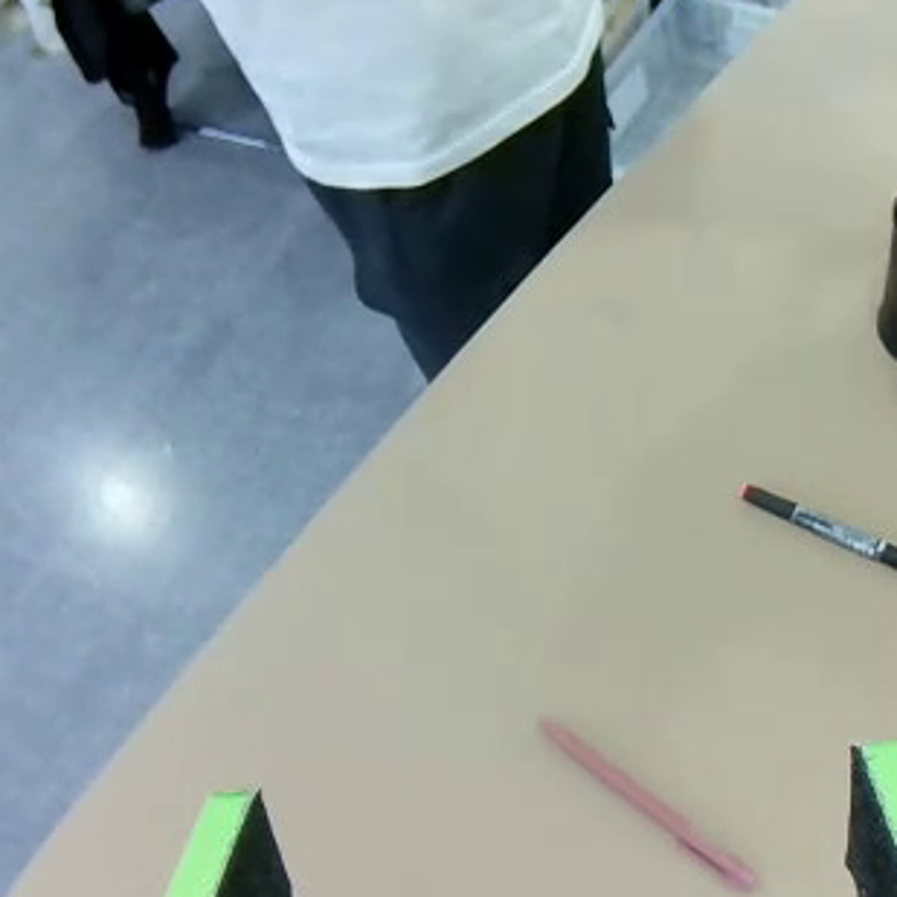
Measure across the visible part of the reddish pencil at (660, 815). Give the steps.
Actual size: about 14.3 cm
Edges: (541, 721), (753, 888)
Apparent size = sqrt((753 - 541)^2 + (888 - 721)^2) = 270 px
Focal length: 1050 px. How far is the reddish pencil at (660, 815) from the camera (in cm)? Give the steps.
Depth = focal length * actual size / apparent size = 1050 * 14.3 / 270 = 55.6 cm
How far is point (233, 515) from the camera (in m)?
1.78
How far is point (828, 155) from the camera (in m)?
0.71
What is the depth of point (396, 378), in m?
1.85
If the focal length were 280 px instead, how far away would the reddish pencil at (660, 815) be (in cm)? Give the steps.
Depth = focal length * actual size / apparent size = 280 * 14.3 / 270 = 14.8 cm
